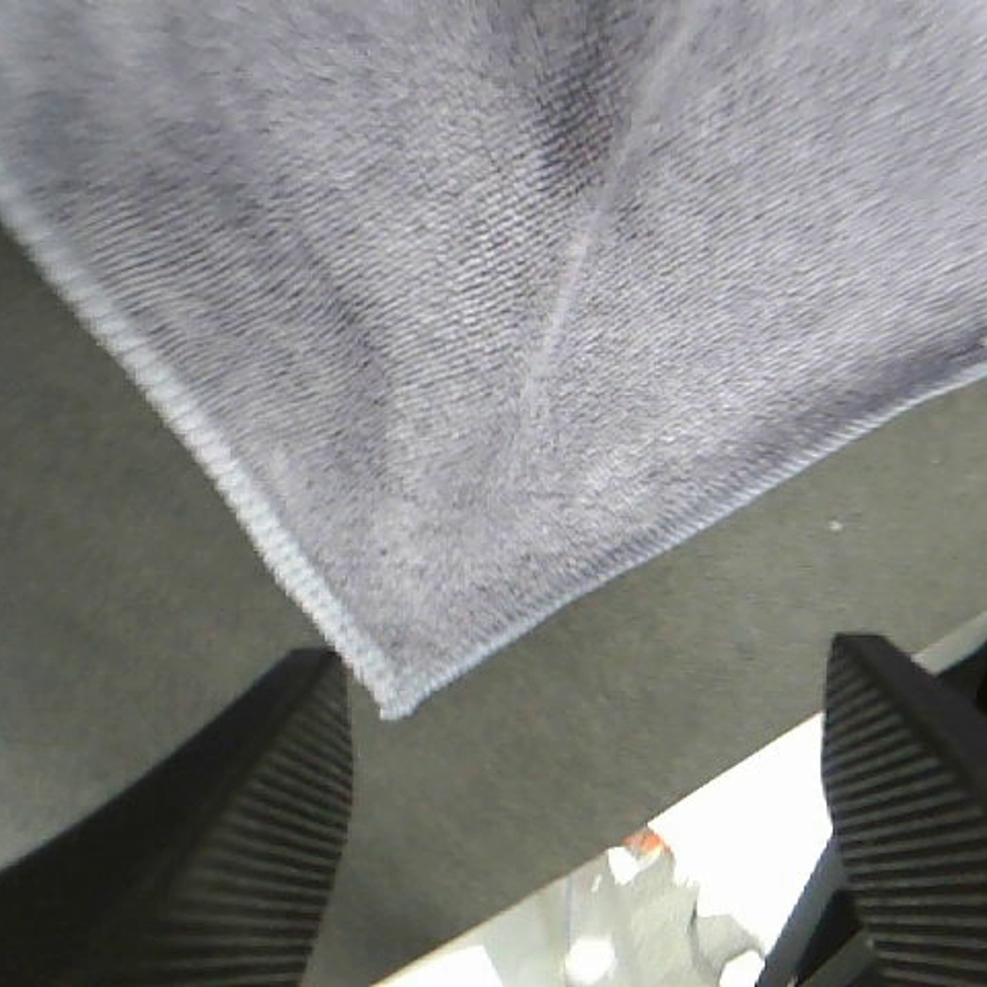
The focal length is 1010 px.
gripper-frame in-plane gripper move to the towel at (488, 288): Left 14 millimeters, then up 38 millimeters
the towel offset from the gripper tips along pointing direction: 65 millimeters
